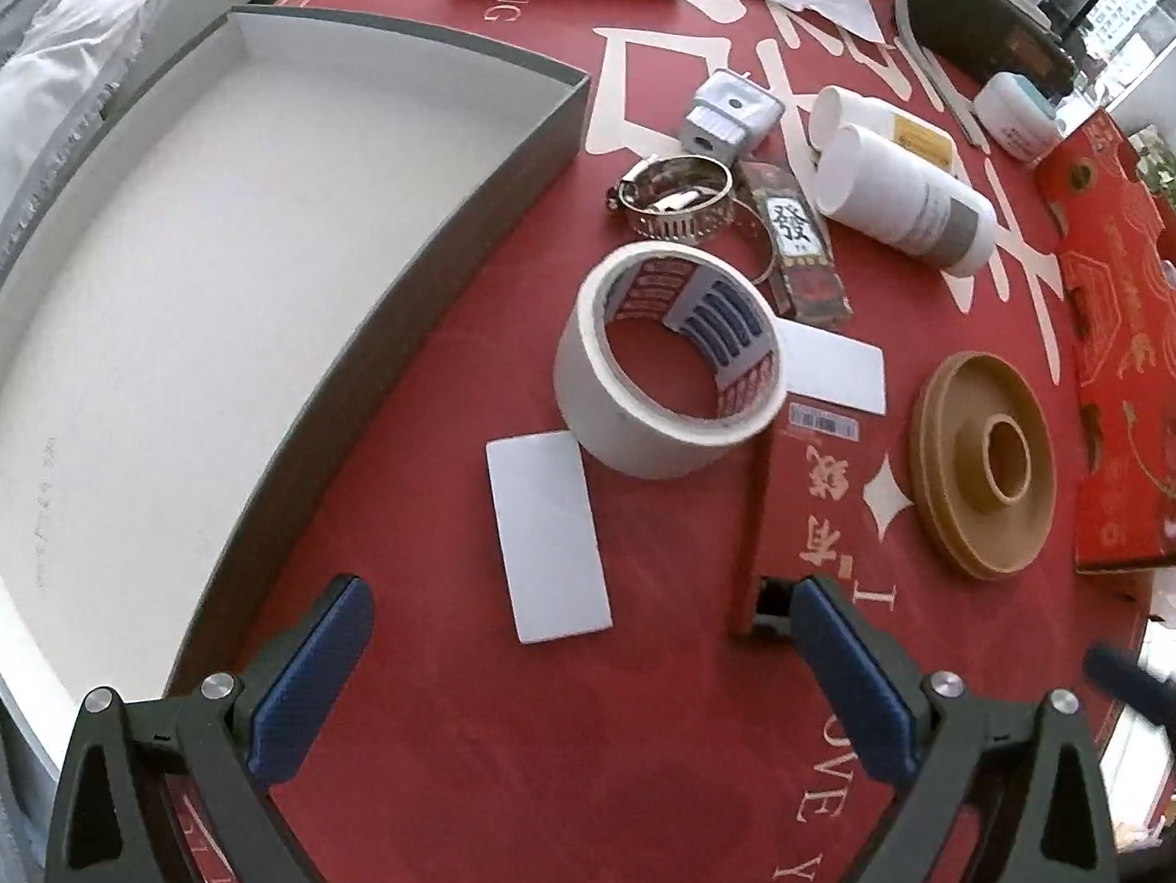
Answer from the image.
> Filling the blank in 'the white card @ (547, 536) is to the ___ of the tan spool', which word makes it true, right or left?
left
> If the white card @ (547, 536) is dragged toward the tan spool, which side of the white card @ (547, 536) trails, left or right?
left
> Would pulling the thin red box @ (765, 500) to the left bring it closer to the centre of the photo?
yes
